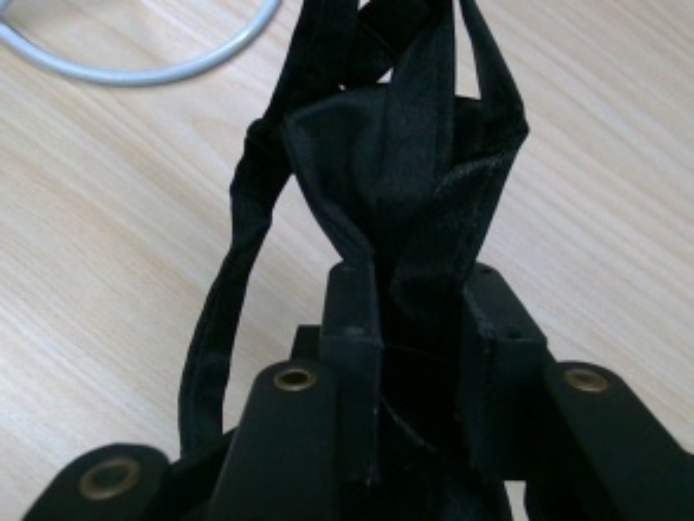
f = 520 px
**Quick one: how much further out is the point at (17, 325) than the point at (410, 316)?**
97 mm

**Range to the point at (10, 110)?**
207 mm

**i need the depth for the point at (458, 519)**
88 mm

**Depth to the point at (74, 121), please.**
209 mm

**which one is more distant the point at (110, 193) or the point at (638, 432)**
The point at (110, 193)

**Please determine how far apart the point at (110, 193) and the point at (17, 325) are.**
59 mm

